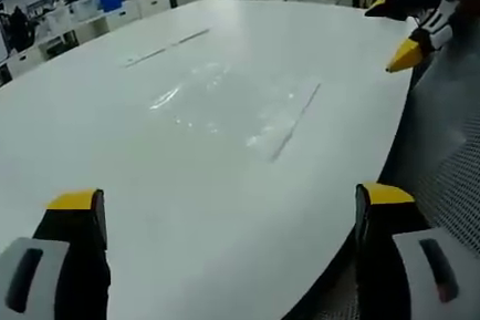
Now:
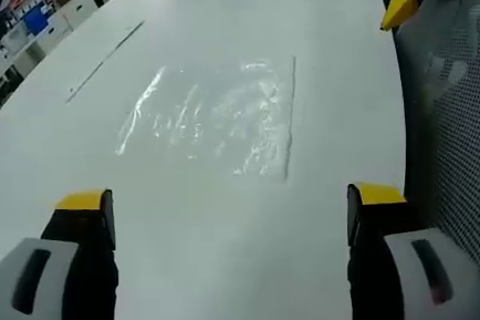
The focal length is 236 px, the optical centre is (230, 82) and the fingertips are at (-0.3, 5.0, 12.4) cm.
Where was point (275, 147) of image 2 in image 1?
[276, 137]
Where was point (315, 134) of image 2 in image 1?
[312, 137]
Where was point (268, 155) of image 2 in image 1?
[268, 141]
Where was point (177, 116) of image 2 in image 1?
[208, 101]
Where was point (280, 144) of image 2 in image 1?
[280, 136]
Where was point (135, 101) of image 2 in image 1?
[179, 82]
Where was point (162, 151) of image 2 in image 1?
[185, 123]
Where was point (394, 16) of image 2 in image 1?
[397, 60]
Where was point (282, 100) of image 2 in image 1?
[295, 108]
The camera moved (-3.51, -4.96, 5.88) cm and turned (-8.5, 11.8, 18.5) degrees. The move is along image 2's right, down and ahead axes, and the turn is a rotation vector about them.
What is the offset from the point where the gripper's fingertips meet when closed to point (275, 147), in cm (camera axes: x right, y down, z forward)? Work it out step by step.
Same point in image 1: (276, 137)
Lens distortion: small
Without the rotation = (276, 137) rotated by (8.5, -11.8, -18.5) degrees = (236, 92)
Disparity in y = 92 − 147 = -55 px
Pixels from centre = 92 − 82 = 10 px
Depth = (focal length × move down − pixels from centre × move ahead) / disparity = (236 × (-4.96) − 10 × 5.88) / (-55) = (-1170.56 − 58.8) / (-55) = -1229.36 / (-55) = 22.4 cm
Right of the camera ≈ 4.5 cm
Down from the camera ≈ 6.5 cm
From the fingertips = (right, down, depth) − fingertips = (4.5, 6.5, 22.4) − (-0.3, 5.0, 12.4) = (4.8, 1.5, 10.0) cm
Between the fingers? no
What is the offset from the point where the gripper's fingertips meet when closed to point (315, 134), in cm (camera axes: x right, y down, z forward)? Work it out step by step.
Same point in image 1: (312, 137)
Lens distortion: small
Without the rotation = (312, 137) rotated by (8.5, -11.8, -18.5) degrees = (267, 80)
Disparity in y = 80 − 134 = -54 px
Pixels from centre = 80 − 82 = -2 px
Depth = (focal length × move down − pixels from centre × move ahead) / disparity = (236 × (-4.96) − (-2) × 5.88) / (-54) = (-1170.56 − (-11.76)) / (-54) = -1158.8 / (-54) = 21.5 cm
Right of the camera ≈ 8.4 cm
Down from the camera ≈ 5.1 cm
From the fingertips = (right, down, depth) − fingertips = (8.4, 5.1, 21.5) − (-0.3, 5.0, 12.4) = (8.7, 0.1, 9.1) cm
Between the fingers? no
